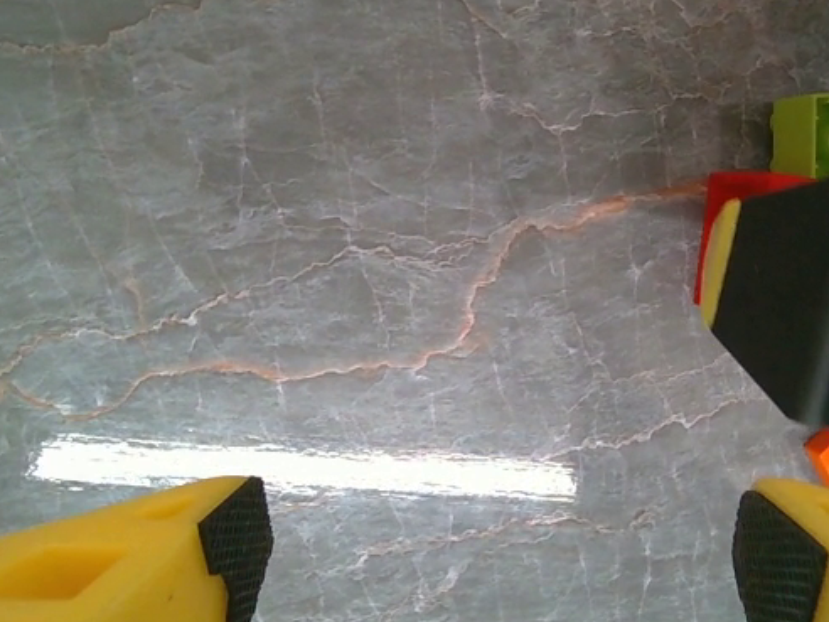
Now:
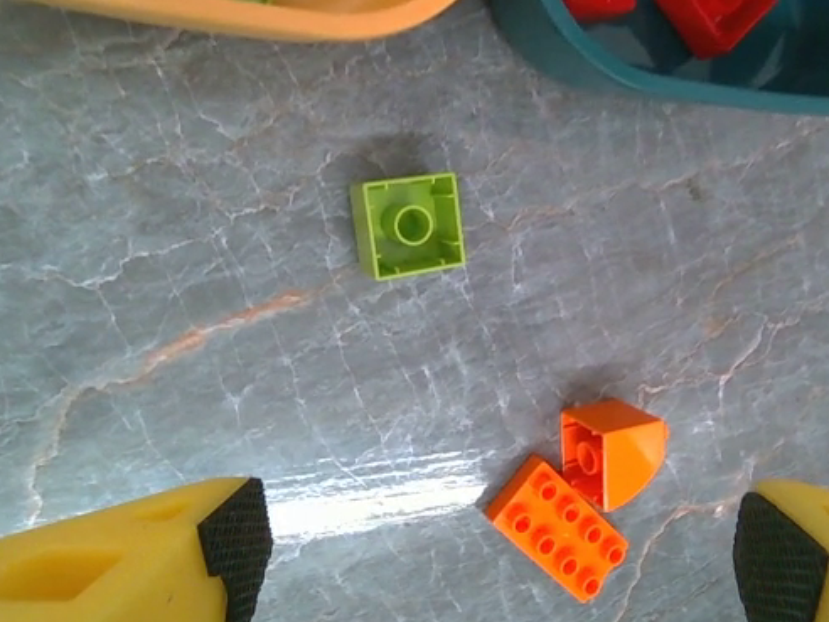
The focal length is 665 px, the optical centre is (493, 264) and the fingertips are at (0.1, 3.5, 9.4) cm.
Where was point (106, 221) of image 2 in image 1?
[580, 75]
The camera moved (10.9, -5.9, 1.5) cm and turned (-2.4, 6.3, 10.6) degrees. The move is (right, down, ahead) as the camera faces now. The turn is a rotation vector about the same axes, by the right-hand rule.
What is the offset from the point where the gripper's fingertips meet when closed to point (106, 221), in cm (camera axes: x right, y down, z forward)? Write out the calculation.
Same point in image 1: (580, 75)
Lens distortion: small
Without the rotation = (580, 75) rotated by (2.4, -6.3, -10.6) degrees = (468, 40)
Disparity in x = 468 − 106 = 362 px
Pixels from centre = 468 − 493 = -25 px
Depth = (focal length × move right − pixels from centre × move ahead) ÷ disparity = (665 × 10.9 − (-25) × 1.5) ÷ 362 = (7248.5 − (-37.5)) ÷ 362 = 7286 ÷ 362 = 20.1 cm
Right of the camera = (x − centre x) × depth ÷ focal length = (106 − 493) × 20.1 ÷ 665 = -11.7 cm
Down from the camera = (y − centre y) × depth ÷ focal length = (221 − 264) × 20.1 ÷ 665 = -1.3 cm
From the fingertips = (right, down, depth) − fingertips = (-11.7, -1.3, 20.1) − (0.1, 3.5, 9.4) = (-11.8, -4.8, 10.7) cm
Between the fingers? no
